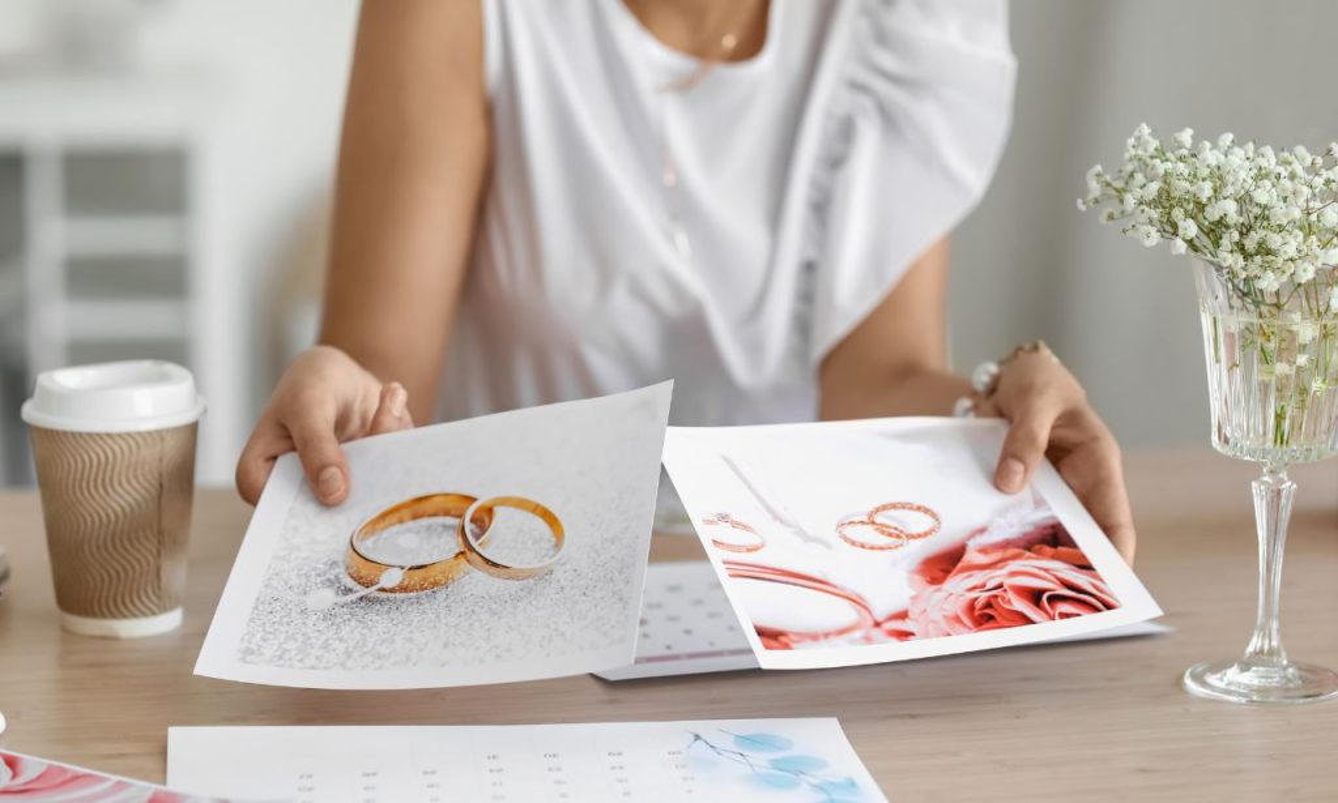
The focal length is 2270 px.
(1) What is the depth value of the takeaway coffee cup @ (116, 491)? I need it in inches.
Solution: Around 43.8 inches.
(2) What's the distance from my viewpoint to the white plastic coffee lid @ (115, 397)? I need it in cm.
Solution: 109.7 centimetres.
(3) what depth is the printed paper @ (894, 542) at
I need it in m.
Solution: Around 1.093 metres.
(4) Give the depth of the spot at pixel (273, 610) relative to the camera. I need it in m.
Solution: It's about 1.049 metres away.
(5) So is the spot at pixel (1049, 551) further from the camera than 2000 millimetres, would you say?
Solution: No.
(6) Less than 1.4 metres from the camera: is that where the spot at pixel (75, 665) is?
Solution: Yes.
